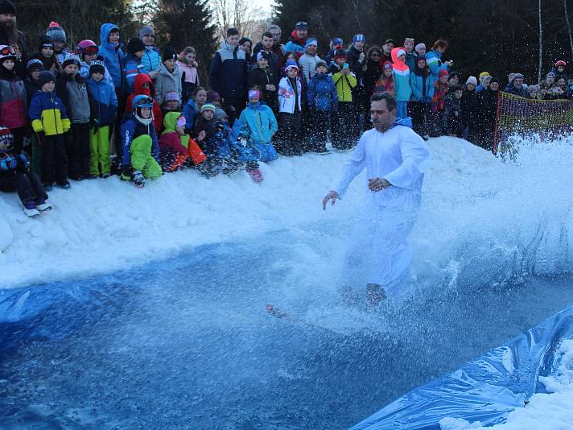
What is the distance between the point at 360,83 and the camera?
482 inches

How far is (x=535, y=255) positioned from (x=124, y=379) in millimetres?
5141

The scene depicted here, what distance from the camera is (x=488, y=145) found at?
1575 centimetres

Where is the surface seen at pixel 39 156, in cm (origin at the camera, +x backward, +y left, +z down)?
(-754, 302, -71)

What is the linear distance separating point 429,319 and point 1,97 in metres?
5.22

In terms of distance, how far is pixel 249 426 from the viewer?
3.73m

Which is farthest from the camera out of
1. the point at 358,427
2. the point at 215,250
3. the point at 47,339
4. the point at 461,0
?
the point at 461,0

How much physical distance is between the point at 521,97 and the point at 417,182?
11.6 metres

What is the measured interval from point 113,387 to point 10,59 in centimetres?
451

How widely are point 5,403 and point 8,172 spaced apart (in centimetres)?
347

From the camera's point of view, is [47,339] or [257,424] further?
[47,339]

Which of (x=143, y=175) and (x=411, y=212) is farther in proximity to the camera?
(x=143, y=175)

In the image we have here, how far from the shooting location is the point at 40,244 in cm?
660

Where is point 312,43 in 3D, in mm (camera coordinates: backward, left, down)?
(-11564, -485, -3177)

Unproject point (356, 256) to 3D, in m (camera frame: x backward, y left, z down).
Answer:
(-5.87, -0.65, 0.39)

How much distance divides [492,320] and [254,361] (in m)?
2.30

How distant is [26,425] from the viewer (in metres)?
3.72

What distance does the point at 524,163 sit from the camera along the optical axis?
9940mm

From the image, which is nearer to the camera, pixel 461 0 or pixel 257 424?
pixel 257 424

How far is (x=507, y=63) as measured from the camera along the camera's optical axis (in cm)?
2842

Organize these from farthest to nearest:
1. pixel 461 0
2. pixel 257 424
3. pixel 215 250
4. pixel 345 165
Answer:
pixel 461 0 > pixel 215 250 > pixel 345 165 > pixel 257 424

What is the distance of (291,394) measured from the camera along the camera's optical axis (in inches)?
162

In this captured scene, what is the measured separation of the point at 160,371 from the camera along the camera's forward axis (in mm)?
4404
